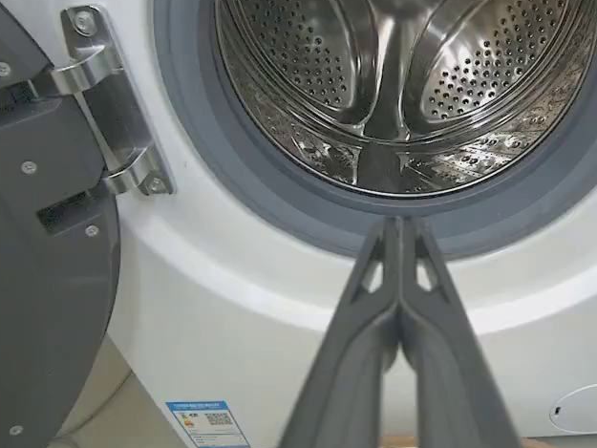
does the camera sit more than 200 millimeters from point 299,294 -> Yep.
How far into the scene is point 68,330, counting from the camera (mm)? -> 368
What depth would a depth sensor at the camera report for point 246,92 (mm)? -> 450
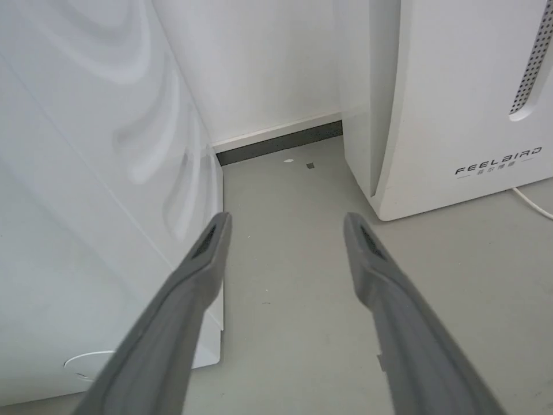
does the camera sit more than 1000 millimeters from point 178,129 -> Nope.
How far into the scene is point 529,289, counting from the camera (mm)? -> 381
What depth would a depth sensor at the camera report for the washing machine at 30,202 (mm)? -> 169
